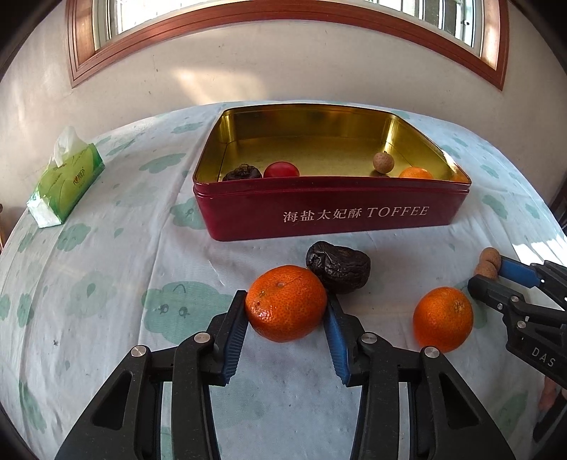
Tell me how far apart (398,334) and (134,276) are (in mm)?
190

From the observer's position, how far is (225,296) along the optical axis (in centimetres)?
13.1

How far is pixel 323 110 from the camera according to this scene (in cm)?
24.6

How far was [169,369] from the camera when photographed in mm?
61

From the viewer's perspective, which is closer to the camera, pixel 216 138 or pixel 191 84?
pixel 216 138

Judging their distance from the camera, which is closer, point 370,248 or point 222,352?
point 222,352

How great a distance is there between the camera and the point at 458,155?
286 millimetres

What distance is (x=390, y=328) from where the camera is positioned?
0.377 ft

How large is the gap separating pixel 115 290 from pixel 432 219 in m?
0.272

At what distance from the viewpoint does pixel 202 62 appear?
1.334ft

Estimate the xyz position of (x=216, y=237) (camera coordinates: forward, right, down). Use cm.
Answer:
(15.7, -5.1, -0.1)

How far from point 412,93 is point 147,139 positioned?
0.705 m

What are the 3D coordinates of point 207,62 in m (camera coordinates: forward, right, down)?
(0.409, -0.204, -0.469)

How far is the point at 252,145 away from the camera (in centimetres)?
25.9

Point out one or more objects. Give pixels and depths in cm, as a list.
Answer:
- dark wrinkled fruit (339, 266): 11.2 cm
- mandarin (286, 304): 9.5 cm
- cloth-covered counter (106, 248): 15.3 cm

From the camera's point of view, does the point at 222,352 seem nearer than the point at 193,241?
Yes

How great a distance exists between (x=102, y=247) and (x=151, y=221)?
0.060 meters

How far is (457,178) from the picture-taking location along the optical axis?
158 mm
